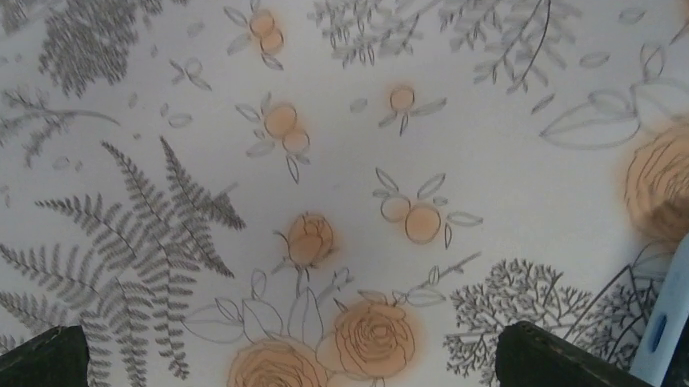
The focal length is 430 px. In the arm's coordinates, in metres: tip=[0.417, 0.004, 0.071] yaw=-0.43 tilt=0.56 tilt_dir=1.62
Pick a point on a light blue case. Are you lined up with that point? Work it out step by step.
Light blue case: at (678, 292)
Where the gripper would land: (337, 297)
Offset right in the image: about 0.094 m
Offset up in the image: about 0.007 m
Image right, in the arm's axes = (cos(yaw), sin(yaw)) = (cos(-0.43), sin(-0.43)) = (0.909, -0.417)
Image up, in the arm's axes = (-sin(yaw), cos(yaw)) = (0.417, 0.909)
Move = offset right * image right + offset up * image up = 0.094 * (0.909, -0.417) + 0.007 * (0.417, 0.909) = (0.088, -0.033) m
New position = tip + move = (0.417, 0.004) + (0.088, -0.033) = (0.505, -0.029) m
Distance to move = sqrt(0.088^2 + (-0.033)^2) = 0.094 m
Lined up (within 0.02 m)? 0.094 >= 0.02, so no
